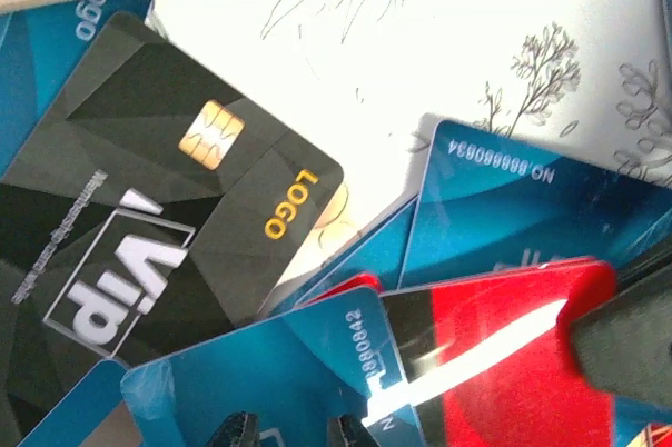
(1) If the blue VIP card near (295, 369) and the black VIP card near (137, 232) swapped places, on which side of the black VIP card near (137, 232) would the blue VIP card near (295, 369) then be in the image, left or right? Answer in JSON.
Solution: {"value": "left"}
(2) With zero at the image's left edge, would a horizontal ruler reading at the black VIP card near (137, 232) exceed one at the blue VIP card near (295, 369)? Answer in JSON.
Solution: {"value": "no"}
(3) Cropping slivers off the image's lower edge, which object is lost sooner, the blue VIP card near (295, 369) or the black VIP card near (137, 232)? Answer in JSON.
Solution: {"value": "the blue VIP card"}
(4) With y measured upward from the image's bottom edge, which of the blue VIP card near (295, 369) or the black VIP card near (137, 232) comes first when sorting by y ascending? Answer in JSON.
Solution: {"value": "the blue VIP card"}
